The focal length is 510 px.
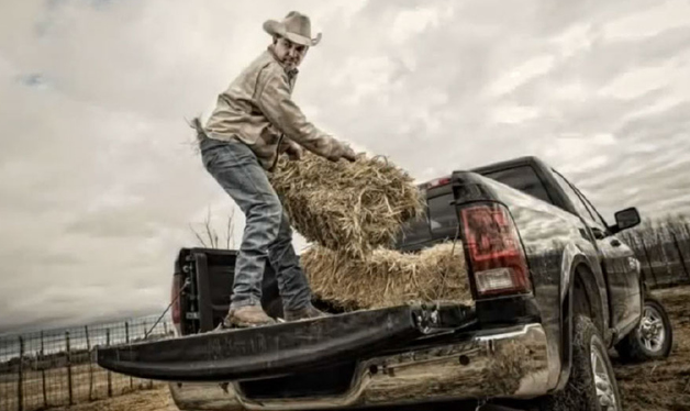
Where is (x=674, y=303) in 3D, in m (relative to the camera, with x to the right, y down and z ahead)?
(8.97, 2.68, 13.84)

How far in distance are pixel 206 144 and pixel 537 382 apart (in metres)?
2.12

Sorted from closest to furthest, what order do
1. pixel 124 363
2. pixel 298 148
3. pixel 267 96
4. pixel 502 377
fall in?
pixel 502 377, pixel 124 363, pixel 267 96, pixel 298 148

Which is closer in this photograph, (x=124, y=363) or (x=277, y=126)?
(x=124, y=363)

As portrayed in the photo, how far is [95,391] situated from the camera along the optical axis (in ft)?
61.7

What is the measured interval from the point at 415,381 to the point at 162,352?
1.13 meters

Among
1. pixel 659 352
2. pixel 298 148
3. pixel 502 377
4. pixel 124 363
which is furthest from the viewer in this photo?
pixel 659 352

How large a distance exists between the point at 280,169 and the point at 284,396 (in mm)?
1580

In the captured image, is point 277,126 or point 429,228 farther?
point 429,228

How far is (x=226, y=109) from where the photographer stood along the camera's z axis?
2963 mm

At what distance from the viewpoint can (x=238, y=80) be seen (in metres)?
2.96

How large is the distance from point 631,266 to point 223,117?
13.1 feet

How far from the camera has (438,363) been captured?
193cm

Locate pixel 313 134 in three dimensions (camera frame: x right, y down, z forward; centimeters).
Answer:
(-18, -40, 287)

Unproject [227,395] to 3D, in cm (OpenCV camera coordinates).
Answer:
(-58, 93, 250)

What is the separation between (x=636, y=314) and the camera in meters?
4.66

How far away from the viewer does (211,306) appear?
124 inches

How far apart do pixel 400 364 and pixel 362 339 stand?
0.26 m

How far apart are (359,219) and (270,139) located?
729 mm

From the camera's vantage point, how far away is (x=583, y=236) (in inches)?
130

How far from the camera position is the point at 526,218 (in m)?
2.37

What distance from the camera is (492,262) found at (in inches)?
83.1

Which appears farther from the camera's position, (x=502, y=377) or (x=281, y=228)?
(x=281, y=228)
